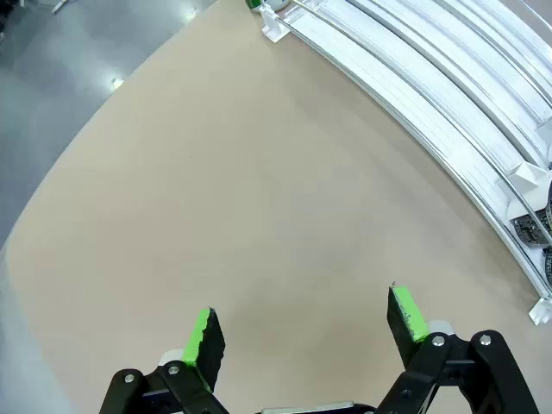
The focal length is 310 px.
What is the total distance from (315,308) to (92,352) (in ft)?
0.83

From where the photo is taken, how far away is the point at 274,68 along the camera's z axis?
271mm

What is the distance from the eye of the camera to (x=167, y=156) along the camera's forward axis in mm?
283

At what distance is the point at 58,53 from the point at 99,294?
89.64 inches

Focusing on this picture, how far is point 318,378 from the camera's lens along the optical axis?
0.23 meters

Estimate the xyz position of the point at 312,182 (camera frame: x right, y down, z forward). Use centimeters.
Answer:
(3.0, -2.3, 25.2)

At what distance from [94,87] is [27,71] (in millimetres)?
1052

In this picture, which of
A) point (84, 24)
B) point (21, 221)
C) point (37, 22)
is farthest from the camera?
point (37, 22)

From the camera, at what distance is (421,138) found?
23.2 cm

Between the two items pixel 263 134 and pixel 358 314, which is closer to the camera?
pixel 358 314

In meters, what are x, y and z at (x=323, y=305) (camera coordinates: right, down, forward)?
(0.038, 0.076, 0.240)

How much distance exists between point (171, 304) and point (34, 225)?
0.23m

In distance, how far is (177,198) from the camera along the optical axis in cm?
27.6

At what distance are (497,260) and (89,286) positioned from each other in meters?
0.40

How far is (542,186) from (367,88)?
6.61 inches

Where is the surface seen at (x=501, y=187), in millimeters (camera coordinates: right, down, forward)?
(188, -20, 211)

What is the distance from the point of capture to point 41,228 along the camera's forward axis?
316mm

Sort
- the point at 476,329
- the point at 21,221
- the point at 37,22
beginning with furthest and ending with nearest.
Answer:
the point at 37,22 > the point at 21,221 > the point at 476,329

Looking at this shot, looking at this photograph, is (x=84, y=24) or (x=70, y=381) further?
(x=84, y=24)

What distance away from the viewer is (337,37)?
25.6 centimetres

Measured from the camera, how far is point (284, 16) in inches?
10.32

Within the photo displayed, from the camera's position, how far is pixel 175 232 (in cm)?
27.3

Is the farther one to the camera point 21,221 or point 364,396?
point 21,221
